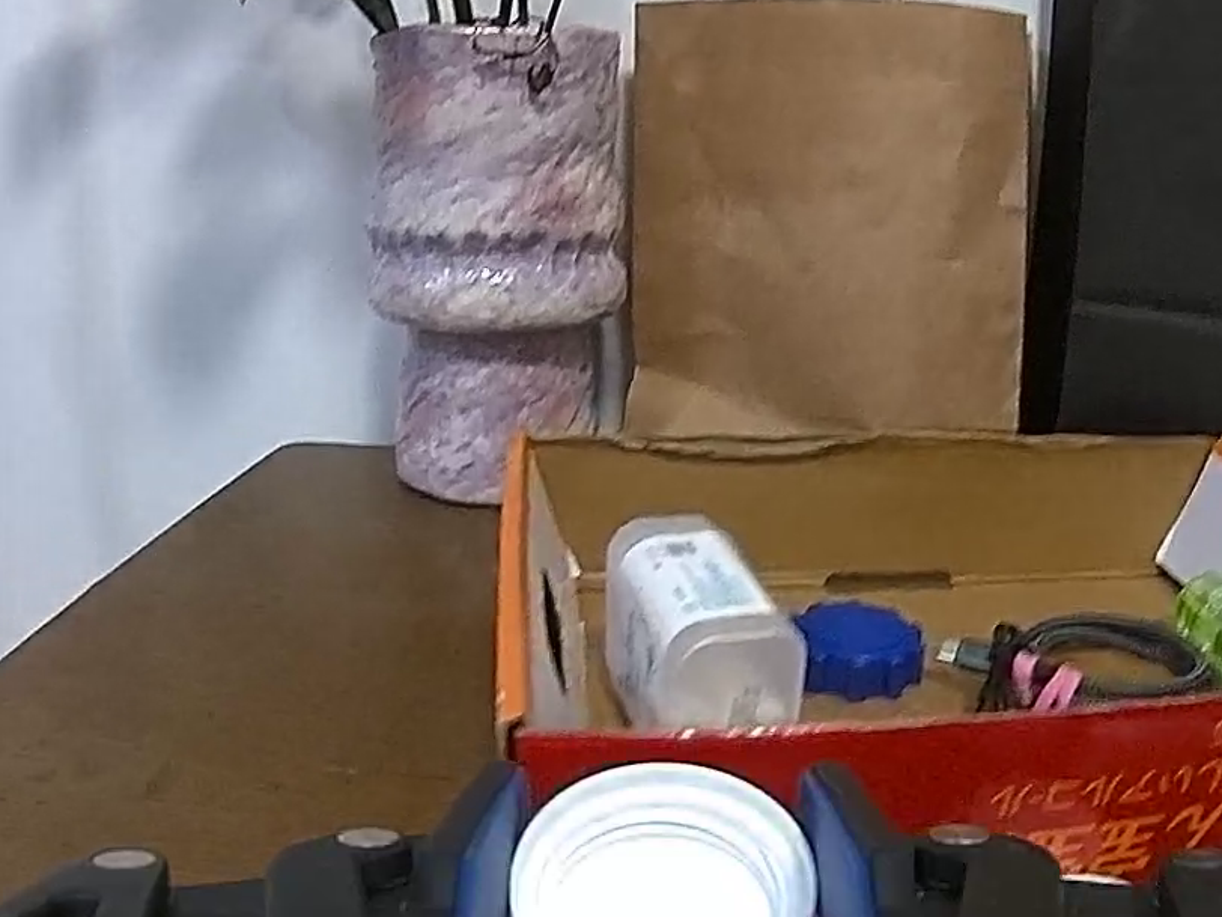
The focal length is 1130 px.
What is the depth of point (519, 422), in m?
0.56
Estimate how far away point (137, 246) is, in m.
0.67
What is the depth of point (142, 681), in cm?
39.1
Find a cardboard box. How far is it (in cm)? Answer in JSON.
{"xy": [971, 530], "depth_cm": 49.4}
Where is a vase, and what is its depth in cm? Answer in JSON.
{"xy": [494, 225], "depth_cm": 50.8}
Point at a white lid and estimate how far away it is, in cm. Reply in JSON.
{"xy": [661, 890], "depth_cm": 13.3}
